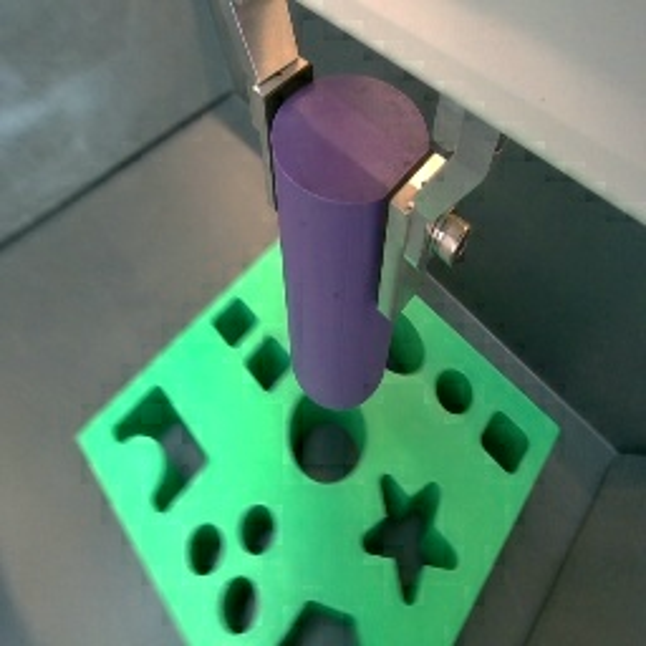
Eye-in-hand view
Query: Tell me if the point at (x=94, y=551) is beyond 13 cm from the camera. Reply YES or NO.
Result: YES
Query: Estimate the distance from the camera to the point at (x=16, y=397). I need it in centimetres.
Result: roughly 32.8 cm
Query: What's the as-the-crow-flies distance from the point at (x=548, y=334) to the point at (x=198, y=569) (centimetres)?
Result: roughly 28.9 cm
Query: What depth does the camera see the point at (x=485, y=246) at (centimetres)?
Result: roughly 32.2 cm
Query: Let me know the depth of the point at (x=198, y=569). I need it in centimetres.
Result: roughly 24.2 cm
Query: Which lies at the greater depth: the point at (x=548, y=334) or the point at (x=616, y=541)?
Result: the point at (x=548, y=334)
